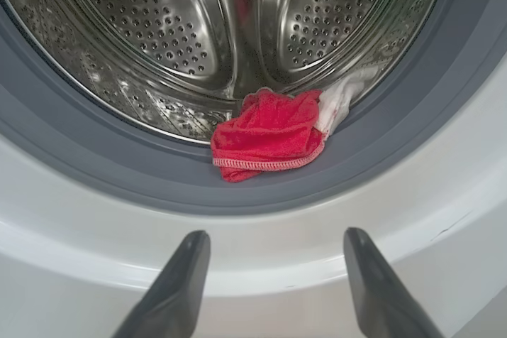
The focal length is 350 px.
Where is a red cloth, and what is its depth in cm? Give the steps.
Pixel: (268, 139)
Edge pixels: (210, 144), (317, 119)
Apparent size = √((317 - 210)² + (144 - 119)²) = 110 px
Actual size ≈ 8.6 cm
Distance from the camera = focal length · actual size / apparent size = 350 · 8.6 / 110 = 27.4 cm
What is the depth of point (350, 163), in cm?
24.5
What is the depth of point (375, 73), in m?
0.28
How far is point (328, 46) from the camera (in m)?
0.53
